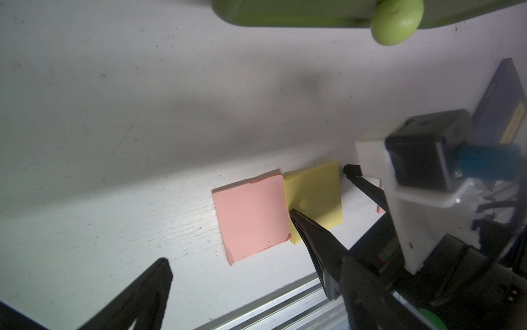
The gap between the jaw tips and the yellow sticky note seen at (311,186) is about 145 millimetres.
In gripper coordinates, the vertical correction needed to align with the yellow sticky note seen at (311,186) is 37 millimetres down.
